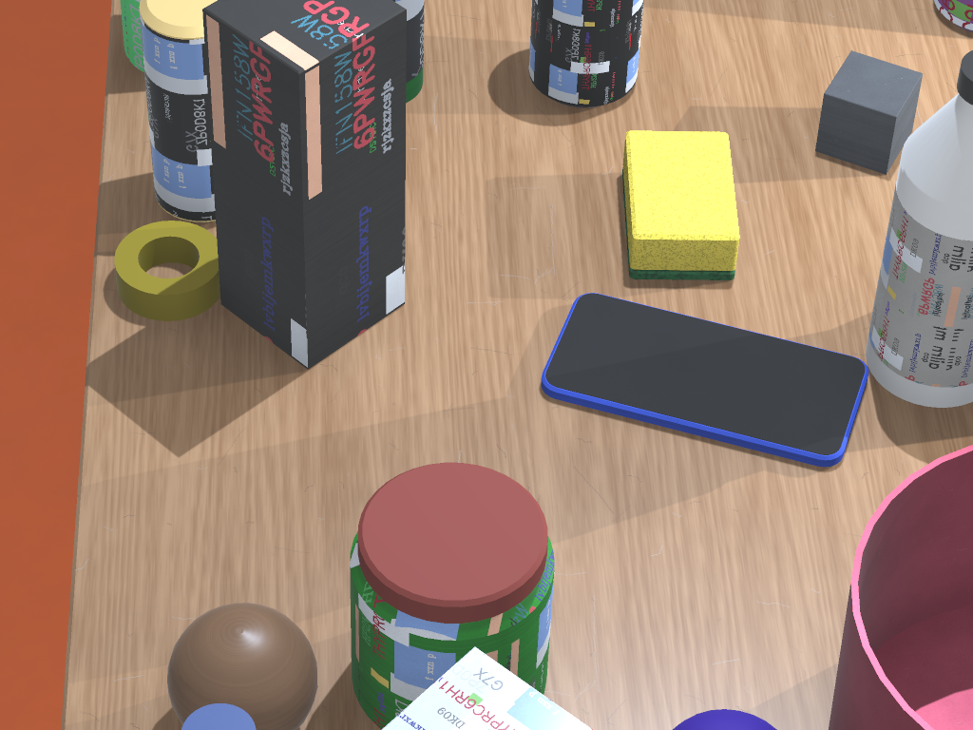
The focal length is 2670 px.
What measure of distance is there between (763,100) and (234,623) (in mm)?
521

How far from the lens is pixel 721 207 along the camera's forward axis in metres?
1.412

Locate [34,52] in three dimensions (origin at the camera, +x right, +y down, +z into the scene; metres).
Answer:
(-0.433, -0.299, 2.555)

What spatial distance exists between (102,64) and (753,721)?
61.03 inches

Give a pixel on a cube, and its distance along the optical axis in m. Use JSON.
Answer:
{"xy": [868, 112], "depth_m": 1.458}

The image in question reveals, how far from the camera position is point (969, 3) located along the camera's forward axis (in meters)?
1.553

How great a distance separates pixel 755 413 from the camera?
1.341m

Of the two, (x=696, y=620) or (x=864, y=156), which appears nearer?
(x=696, y=620)

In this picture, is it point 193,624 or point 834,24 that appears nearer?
point 193,624

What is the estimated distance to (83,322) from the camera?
2.302 metres

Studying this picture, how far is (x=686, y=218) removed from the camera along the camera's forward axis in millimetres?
1406

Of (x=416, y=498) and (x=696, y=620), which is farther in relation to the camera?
(x=696, y=620)

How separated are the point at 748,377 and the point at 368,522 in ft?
0.923

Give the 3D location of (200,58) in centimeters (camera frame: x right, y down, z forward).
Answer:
(-14.6, -15.6, 135.5)

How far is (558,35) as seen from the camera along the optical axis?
58.14 inches

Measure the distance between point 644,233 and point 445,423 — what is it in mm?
153

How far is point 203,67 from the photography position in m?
1.359

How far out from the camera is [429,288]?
140.9cm
